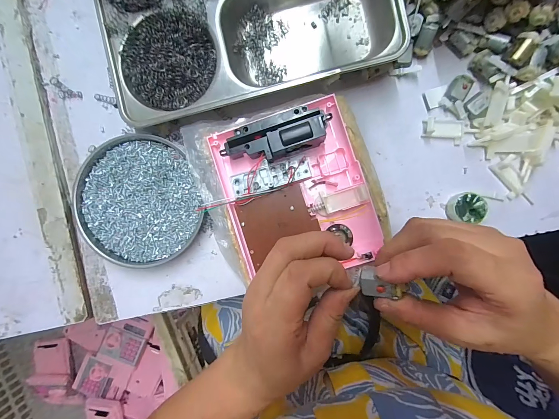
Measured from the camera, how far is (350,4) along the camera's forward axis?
0.938ft

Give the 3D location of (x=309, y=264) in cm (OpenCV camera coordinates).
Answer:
(1.9, 3.4, 17.3)

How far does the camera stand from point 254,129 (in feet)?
0.858

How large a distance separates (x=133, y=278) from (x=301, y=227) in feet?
0.657

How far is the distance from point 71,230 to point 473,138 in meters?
0.450

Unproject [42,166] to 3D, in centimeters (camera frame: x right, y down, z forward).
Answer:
(-26.3, -4.8, 30.7)

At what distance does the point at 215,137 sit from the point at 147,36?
0.120m

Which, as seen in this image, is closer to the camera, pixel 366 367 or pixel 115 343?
pixel 366 367

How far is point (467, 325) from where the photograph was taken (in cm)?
17.2

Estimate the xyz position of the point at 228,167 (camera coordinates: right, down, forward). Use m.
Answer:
(-0.052, -0.043, 0.283)

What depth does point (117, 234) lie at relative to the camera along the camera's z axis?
0.296 m

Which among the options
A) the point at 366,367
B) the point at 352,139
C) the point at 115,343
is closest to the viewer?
the point at 352,139

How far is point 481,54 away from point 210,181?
0.996ft

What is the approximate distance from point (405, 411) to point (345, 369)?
10.7cm

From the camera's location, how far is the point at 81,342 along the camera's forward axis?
36.78 inches

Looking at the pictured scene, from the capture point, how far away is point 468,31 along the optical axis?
278mm

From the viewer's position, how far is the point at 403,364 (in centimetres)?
30.2

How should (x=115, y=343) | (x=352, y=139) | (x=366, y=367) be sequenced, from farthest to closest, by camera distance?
(x=115, y=343)
(x=366, y=367)
(x=352, y=139)

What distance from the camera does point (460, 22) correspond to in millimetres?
276

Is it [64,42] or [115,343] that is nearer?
[64,42]

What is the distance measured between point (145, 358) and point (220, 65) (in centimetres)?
93.0

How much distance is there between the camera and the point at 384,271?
6.70 inches

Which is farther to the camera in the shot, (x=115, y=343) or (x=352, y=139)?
(x=115, y=343)
